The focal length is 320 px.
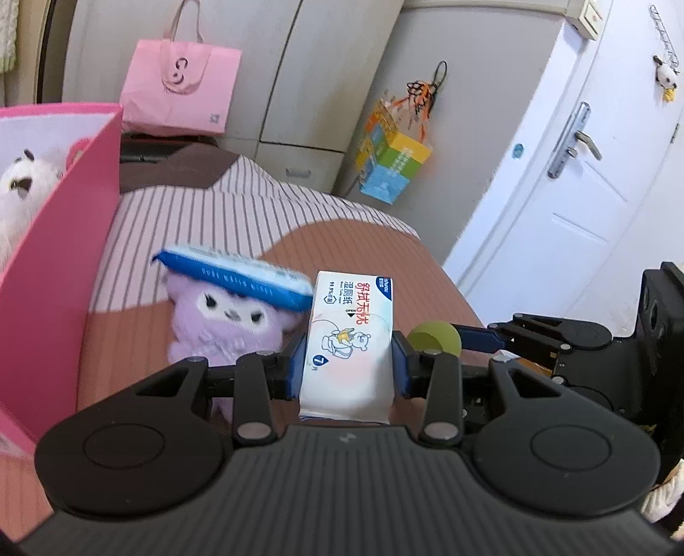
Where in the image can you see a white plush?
(22,188)

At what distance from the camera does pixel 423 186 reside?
31.89 inches

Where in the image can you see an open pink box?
(56, 257)

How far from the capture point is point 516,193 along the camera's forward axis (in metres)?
0.66

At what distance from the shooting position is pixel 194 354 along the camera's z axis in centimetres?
15.6

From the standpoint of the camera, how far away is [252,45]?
0.76 m

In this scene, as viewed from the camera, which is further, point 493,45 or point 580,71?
point 493,45

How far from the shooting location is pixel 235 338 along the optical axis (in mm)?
174

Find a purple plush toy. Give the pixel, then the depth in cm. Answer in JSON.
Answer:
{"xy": [222, 329], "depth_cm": 17.5}

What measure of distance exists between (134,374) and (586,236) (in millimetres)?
1211

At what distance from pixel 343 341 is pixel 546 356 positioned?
14.3 centimetres

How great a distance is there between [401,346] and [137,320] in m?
0.18

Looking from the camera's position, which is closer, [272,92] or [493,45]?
[493,45]

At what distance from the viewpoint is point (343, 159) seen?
121.8 centimetres

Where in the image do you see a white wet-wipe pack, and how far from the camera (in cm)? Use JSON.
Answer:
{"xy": [349, 342], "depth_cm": 14.4}

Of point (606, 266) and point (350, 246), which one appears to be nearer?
point (350, 246)

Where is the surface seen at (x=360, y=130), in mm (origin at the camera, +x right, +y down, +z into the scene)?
(54, -490, 1106)

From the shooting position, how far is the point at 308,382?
0.13 metres

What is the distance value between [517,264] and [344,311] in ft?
2.77

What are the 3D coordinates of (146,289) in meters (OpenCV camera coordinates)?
(-0.157, 0.020, 0.216)

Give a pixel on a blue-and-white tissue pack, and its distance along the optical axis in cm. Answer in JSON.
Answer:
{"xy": [240, 278], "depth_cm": 20.8}

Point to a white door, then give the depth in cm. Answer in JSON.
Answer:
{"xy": [577, 205], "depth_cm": 75.4}

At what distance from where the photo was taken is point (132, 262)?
230 millimetres
